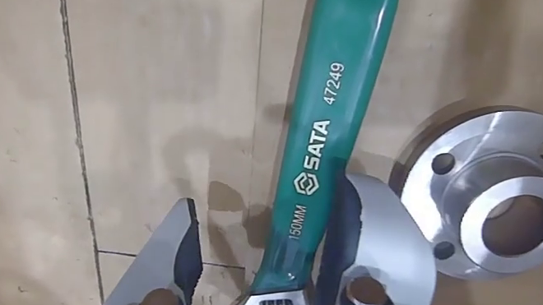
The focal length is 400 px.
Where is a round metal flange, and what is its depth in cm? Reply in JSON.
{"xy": [498, 188], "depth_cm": 9.9}
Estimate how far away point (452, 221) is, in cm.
11.0
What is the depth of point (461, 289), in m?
0.141
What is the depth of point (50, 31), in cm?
12.3
